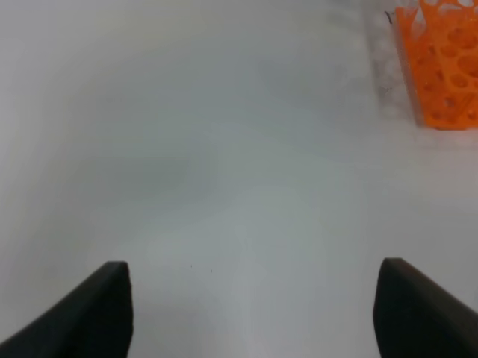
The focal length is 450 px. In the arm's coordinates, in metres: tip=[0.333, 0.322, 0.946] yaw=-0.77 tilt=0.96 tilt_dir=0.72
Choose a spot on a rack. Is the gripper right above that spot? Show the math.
Rack: at (440, 66)
Going straight down, the gripper lands: below the picture
Error right in the picture ≈ 0.188 m
Error up in the picture ≈ 0.253 m
Picture right, in the arm's axes = (cos(yaw), sin(yaw)) = (cos(-0.77), sin(-0.77)) = (0.718, -0.696)
Picture up, in the arm's axes = (-sin(yaw), cos(yaw)) = (0.696, 0.718)
Move = error right × picture right + error up × picture up = 0.188 × (0.718, -0.696) + 0.253 × (0.696, 0.718) = (0.311, 0.051) m
Target = tip + move = (0.333, 0.322) + (0.311, 0.051) = (0.644, 0.373) m
Length of the move = √(0.311² + 0.051²) = 0.315 m
Lined up (within 0.02 m)? 0.315 ≥ 0.02, so no
